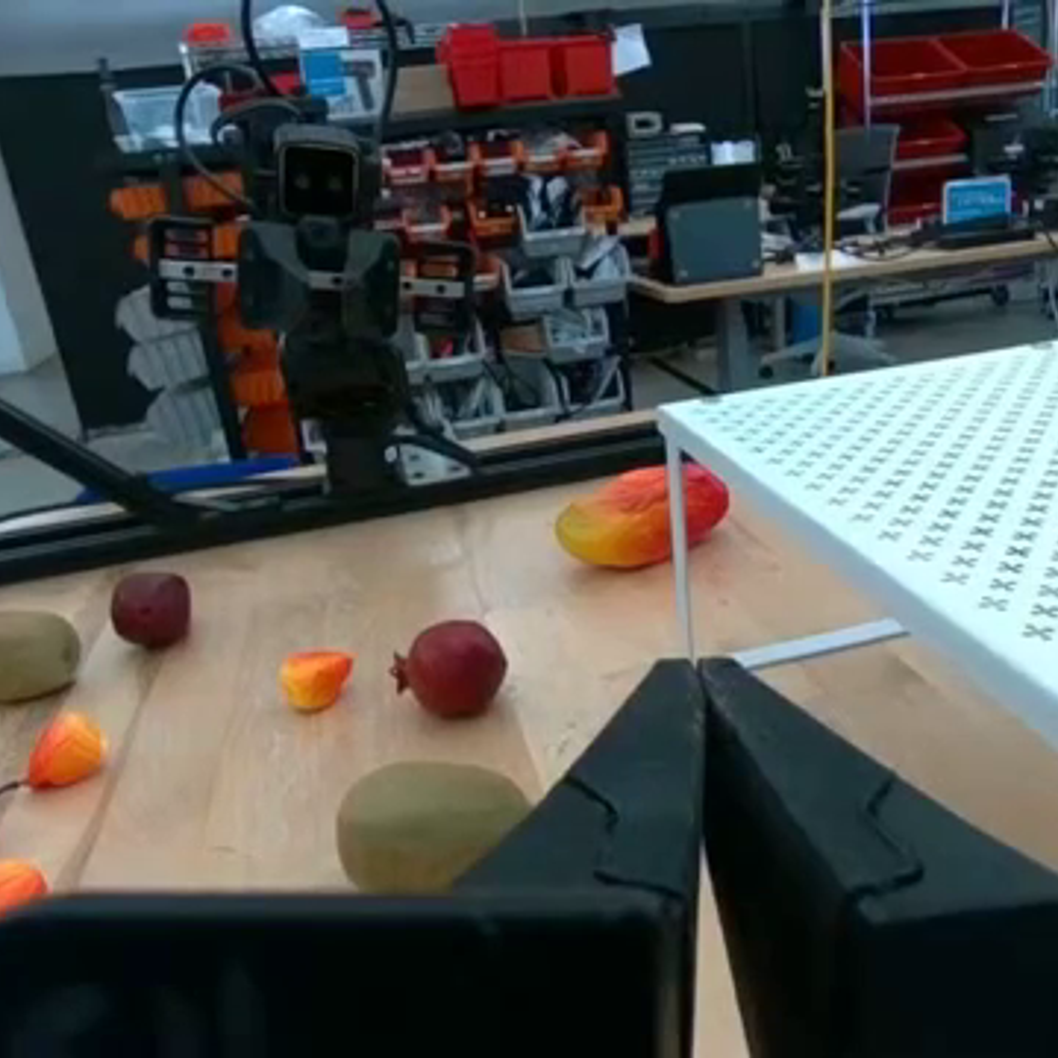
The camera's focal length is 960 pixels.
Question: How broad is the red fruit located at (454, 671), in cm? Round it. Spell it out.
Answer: Five centimetres

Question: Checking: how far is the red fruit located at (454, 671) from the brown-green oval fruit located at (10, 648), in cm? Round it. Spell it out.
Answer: Twenty-six centimetres

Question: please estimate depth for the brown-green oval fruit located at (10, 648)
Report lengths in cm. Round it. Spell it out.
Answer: Fifty-one centimetres

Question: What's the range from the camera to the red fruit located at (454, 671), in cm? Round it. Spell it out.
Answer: Forty-five centimetres

